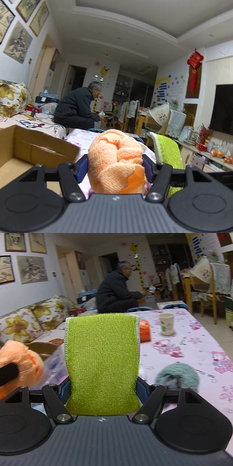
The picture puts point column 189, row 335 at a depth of 0.453m.
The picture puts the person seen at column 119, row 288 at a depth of 1.380m.
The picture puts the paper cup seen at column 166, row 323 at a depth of 0.480m.
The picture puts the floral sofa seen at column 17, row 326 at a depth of 0.911m.
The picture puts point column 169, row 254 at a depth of 3.332m.
